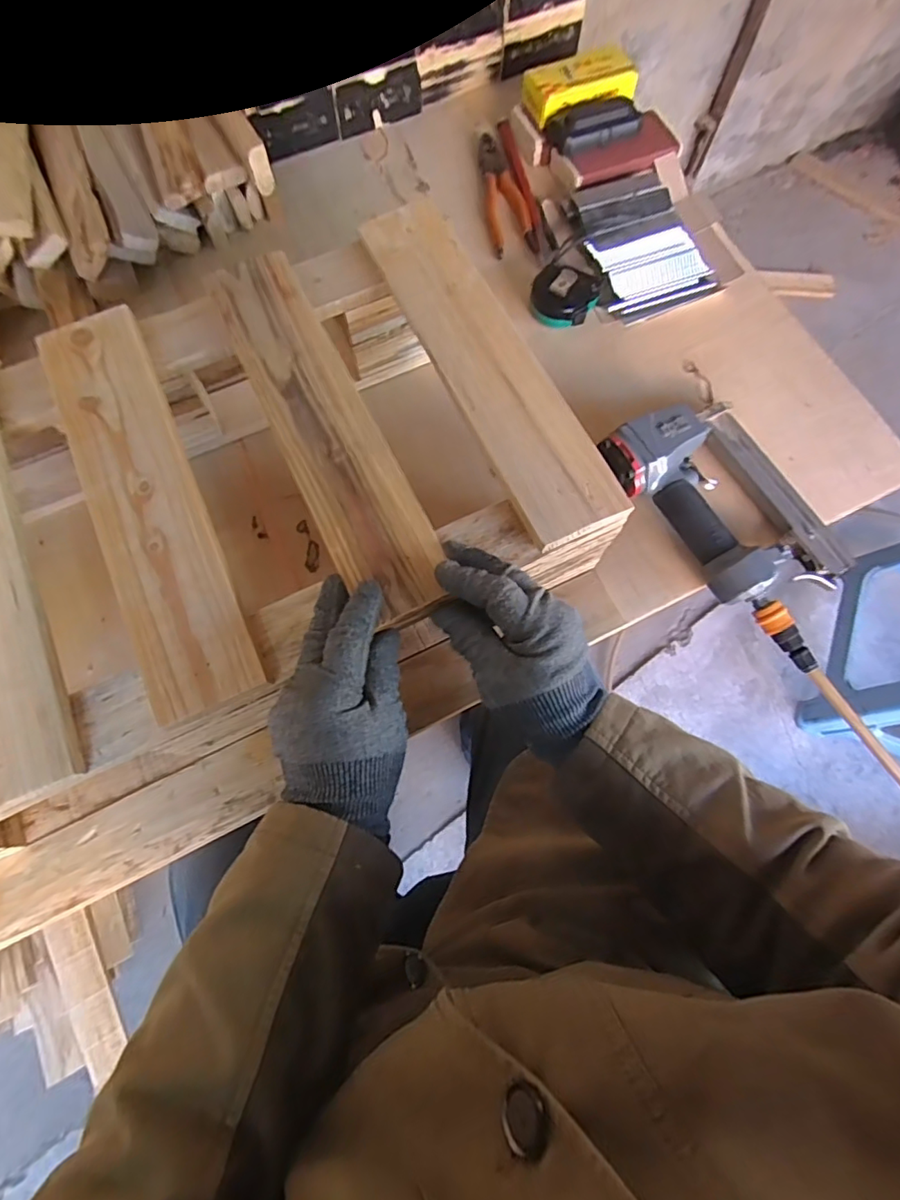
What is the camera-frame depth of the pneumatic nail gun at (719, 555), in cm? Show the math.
Edges: (620, 426), (759, 622)
Physical size parallel to the image plane ≈ 22.6 cm
Size in the image = √((759 - 620)² + (622 - 426)²) = 240 px
Focal length ≈ 540 px
Distance from the camera = focal length · physical size / size in the image = 540 · 22.6 / 240 = 50.9 cm
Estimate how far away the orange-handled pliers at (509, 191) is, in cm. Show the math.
Edges: (482, 132), (535, 255)
Physical size parallel to the image plane ≈ 16.2 cm
Size in the image = √((535 - 482)² + (255 - 132)²) = 134 px
Distance from the camera = focal length · physical size / size in the image = 540 · 16.2 / 134 = 65.3 cm
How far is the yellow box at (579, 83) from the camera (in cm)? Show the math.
Edges: (521, 104), (636, 67)
Physical size parallel to the image plane ≈ 14.5 cm
Size in the image = √((636 - 521)² + (104 - 67)²) = 121 px
Distance from the camera = focal length · physical size / size in the image = 540 · 14.5 / 121 = 64.7 cm
